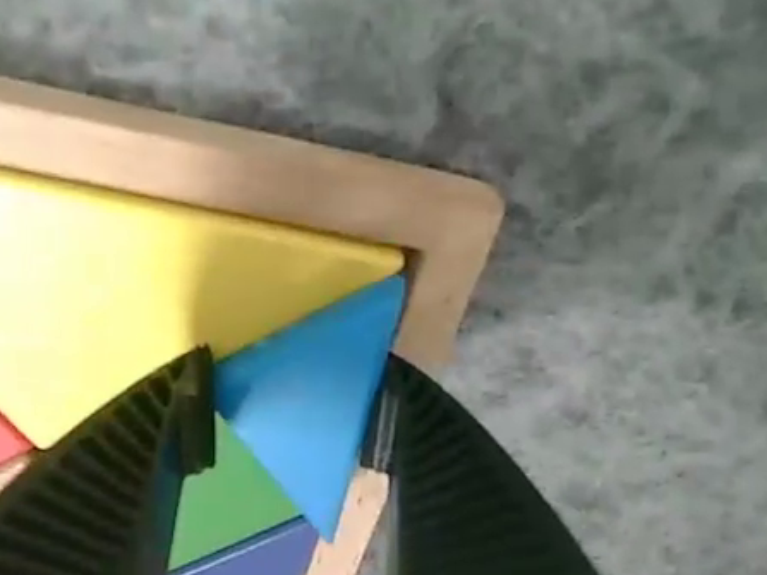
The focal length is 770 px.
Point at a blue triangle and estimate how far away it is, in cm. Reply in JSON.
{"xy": [313, 366], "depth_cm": 11.6}
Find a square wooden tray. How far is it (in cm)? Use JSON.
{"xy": [72, 127], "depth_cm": 10.8}
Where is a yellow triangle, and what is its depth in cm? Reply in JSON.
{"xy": [38, 273], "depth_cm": 11.9}
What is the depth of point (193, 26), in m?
0.111
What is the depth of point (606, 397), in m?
0.140
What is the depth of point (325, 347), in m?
0.117
